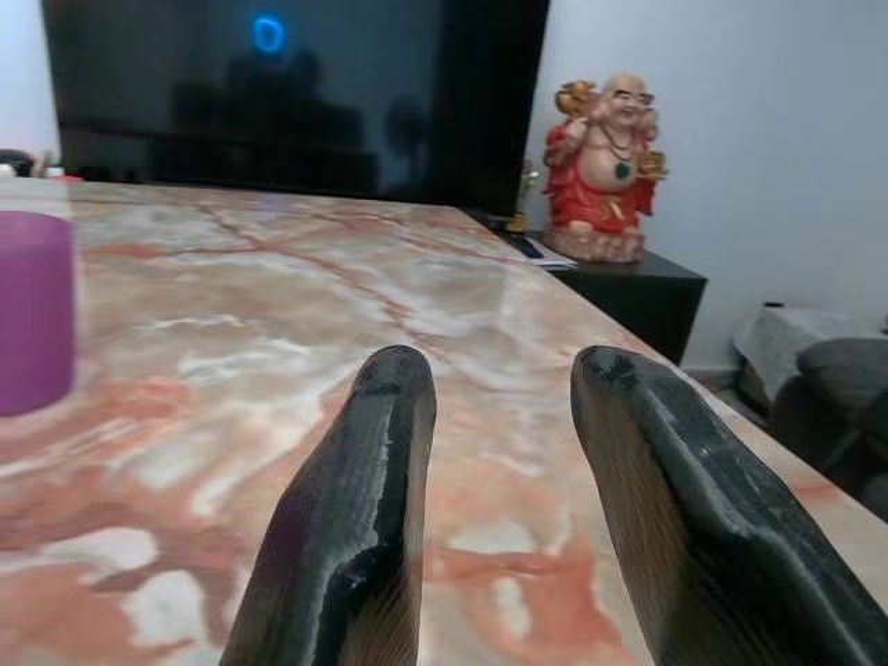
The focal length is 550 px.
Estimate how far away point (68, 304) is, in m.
0.263
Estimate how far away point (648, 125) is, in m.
1.385
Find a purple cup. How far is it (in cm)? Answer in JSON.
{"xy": [45, 336], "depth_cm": 25.4}
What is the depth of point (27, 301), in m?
0.240
